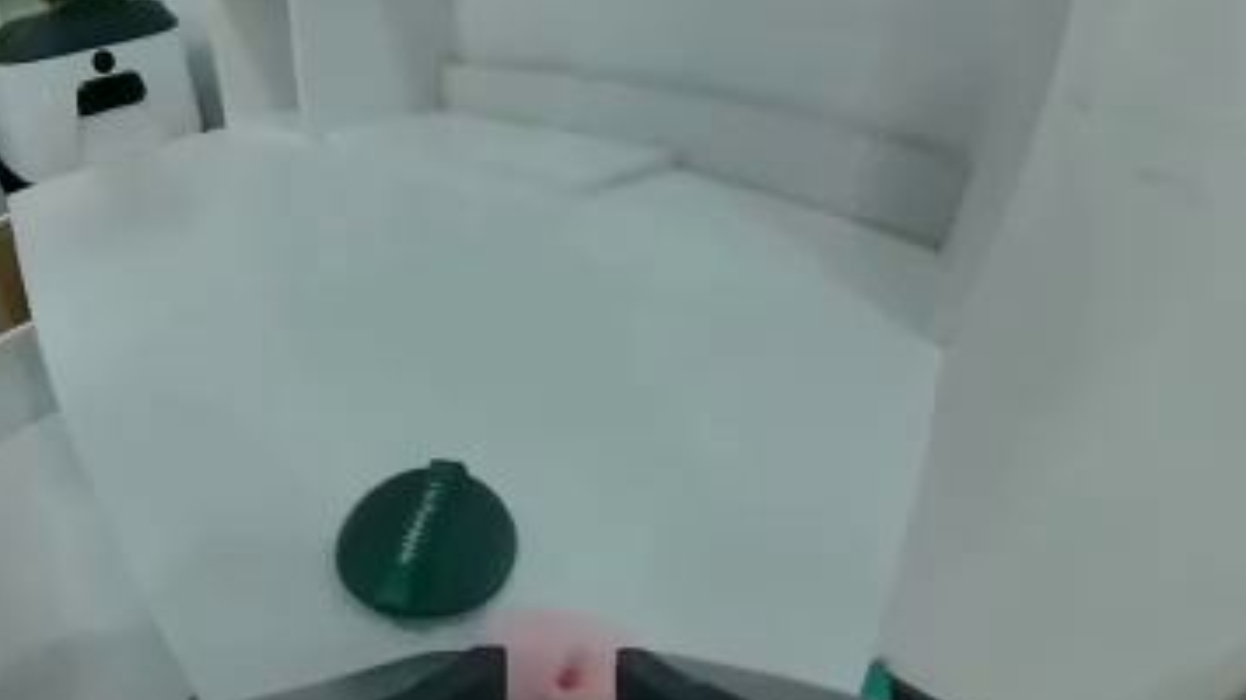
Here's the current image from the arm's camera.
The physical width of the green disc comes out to 52mm.
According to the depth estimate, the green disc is 150mm from the camera.
